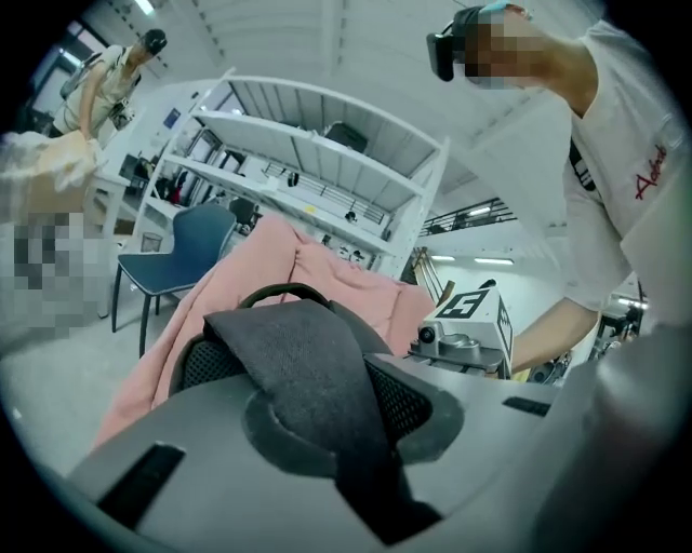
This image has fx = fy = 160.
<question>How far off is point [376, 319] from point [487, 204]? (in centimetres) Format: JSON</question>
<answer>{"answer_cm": 550.9}</answer>
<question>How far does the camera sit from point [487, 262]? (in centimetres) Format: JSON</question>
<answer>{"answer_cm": 402.9}</answer>
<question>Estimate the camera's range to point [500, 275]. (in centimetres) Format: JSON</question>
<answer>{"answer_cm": 359.5}</answer>
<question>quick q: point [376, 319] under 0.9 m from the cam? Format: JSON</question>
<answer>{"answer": true}</answer>
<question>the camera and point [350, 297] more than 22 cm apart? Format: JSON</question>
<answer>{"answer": true}</answer>
